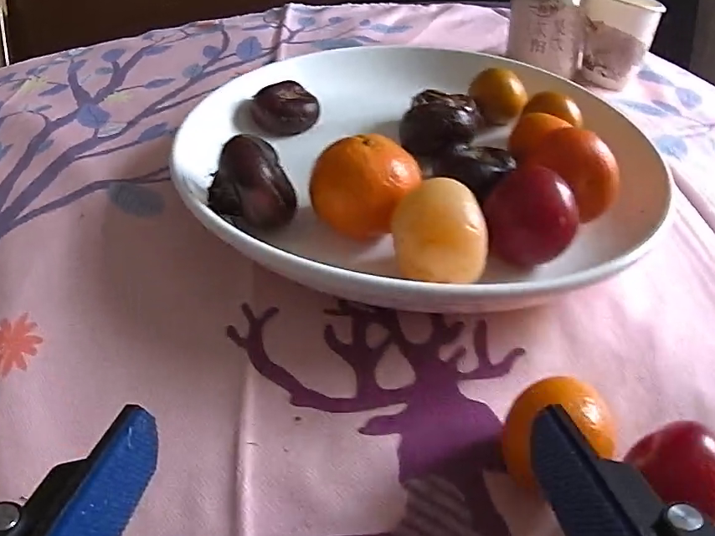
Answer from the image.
Input: Is it true that the large dark fruit located at (286, 108) is closer to the camera than the orange located at (360, 176)?
Output: no
Input: When rendering a z-buffer whose values increase with distance from the camera, which has the larger value, the orange located at (360, 176) or the large dark fruit located at (286, 108)?
Output: the large dark fruit
